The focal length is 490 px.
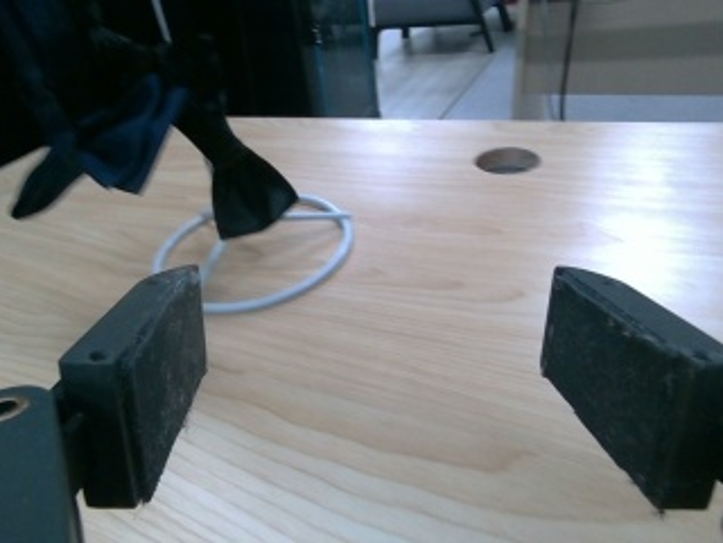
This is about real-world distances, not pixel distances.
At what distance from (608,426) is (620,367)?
0.036 feet

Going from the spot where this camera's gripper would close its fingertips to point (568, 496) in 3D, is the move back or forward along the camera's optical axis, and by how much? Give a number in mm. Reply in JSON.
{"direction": "forward", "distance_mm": 65}

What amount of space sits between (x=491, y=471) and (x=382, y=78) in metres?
3.010

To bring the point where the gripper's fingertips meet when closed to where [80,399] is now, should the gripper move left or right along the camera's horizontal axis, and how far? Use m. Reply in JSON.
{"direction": "left", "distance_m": 0.041}

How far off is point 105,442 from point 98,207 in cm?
41.8

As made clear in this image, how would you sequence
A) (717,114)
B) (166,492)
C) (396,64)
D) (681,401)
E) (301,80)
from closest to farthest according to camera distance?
(681,401), (166,492), (301,80), (717,114), (396,64)

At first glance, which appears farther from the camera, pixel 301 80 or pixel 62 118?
pixel 301 80

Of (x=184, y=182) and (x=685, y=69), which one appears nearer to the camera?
(x=184, y=182)

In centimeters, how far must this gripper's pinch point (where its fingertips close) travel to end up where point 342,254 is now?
19.9

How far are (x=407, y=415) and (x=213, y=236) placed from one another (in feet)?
0.697

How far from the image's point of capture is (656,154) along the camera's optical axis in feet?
1.219

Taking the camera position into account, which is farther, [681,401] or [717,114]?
[717,114]

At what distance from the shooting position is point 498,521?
0.173m

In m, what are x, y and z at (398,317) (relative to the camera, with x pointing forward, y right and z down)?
(0.263, 0.019, 0.025)

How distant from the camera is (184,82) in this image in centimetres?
20.4

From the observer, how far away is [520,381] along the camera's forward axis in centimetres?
22.1

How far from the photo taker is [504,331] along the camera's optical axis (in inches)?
9.68

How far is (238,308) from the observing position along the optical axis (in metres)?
0.280

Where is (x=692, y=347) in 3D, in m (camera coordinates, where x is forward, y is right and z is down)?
(0.069, 0.045, 0.010)

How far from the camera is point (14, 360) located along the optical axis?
0.891ft

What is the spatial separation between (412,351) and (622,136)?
28.6 cm

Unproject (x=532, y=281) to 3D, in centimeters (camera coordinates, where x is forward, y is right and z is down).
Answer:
(27.4, 9.3, 0.5)

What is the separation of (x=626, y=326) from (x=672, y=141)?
15.00 inches

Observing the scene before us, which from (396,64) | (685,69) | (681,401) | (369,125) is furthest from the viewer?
(396,64)

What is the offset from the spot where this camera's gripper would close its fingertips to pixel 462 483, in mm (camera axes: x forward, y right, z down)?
(74, 35, 73)

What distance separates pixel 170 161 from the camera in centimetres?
48.7

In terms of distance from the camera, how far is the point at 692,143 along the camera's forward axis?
14.93 inches
